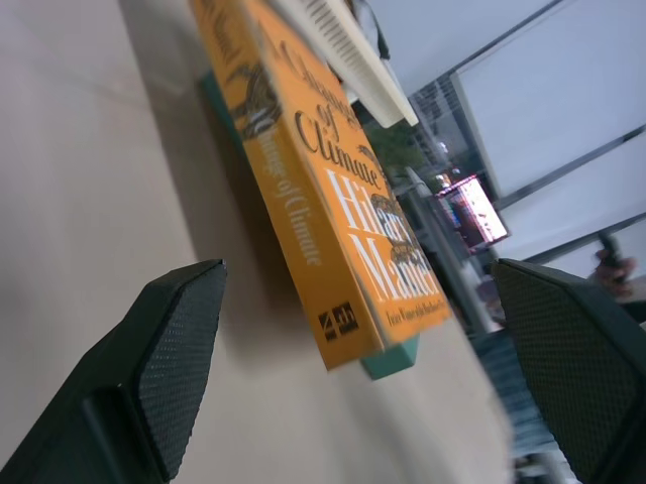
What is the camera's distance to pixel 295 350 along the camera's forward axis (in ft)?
0.708

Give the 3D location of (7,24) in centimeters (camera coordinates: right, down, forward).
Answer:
(-11.5, -8.1, 14.3)

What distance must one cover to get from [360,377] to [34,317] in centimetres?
21.0

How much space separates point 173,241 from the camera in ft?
0.557

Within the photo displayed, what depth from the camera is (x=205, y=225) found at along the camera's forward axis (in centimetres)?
19.5

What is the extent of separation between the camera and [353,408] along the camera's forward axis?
24.6 cm

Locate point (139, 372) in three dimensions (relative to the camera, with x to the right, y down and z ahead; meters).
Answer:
(-0.028, 0.020, 0.060)

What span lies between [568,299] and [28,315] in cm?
12.9

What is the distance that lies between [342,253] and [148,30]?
0.181 m

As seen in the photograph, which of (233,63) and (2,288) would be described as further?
(233,63)

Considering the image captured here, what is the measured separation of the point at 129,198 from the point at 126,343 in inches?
4.34

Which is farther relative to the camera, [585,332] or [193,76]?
[193,76]

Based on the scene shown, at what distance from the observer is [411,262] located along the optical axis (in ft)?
0.856

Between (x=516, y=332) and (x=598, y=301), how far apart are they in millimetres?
25

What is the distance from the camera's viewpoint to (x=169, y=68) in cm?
23.1

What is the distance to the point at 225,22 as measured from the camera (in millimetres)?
214

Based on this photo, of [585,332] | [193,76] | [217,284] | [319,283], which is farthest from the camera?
[193,76]

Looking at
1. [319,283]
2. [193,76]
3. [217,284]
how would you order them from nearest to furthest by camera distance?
[217,284] < [319,283] < [193,76]

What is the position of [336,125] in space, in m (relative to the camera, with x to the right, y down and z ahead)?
(0.009, -0.080, 0.265)

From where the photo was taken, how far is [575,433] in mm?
71

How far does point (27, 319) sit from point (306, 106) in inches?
6.77

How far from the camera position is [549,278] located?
79 millimetres

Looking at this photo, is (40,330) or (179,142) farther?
(179,142)
